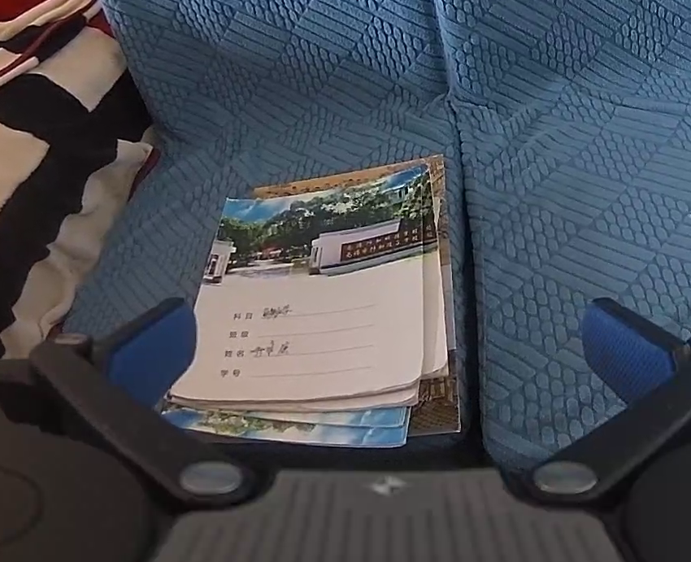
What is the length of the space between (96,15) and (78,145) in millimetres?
183

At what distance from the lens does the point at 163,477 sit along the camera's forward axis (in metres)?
0.061

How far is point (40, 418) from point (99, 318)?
48.9 centimetres

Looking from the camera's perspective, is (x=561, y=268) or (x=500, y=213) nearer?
(x=561, y=268)

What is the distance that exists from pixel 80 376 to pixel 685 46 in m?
0.625

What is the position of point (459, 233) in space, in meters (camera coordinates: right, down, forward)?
(0.095, -0.038, 0.493)

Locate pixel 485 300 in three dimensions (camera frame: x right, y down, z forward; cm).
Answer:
(10.3, 1.6, 43.8)

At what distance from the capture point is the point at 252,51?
603 millimetres

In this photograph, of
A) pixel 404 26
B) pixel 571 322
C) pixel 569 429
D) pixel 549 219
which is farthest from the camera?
pixel 404 26

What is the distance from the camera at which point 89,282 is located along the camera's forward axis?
0.567m

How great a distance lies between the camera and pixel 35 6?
24.49 inches

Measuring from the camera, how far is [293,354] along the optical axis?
1.338 ft

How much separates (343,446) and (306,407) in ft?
0.118

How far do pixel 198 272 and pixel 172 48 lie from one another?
26.1cm

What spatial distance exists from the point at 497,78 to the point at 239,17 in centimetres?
27.4

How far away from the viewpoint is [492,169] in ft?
1.689

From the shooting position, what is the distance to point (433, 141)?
0.560 metres

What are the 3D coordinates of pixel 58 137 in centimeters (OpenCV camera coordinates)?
(-29.3, -13.2, 54.7)

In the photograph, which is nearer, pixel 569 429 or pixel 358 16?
pixel 569 429

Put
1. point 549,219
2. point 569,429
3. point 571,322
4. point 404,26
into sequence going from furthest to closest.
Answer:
1. point 404,26
2. point 549,219
3. point 571,322
4. point 569,429

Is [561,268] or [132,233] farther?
[132,233]

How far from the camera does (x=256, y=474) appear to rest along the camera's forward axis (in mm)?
62

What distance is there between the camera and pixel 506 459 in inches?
14.57
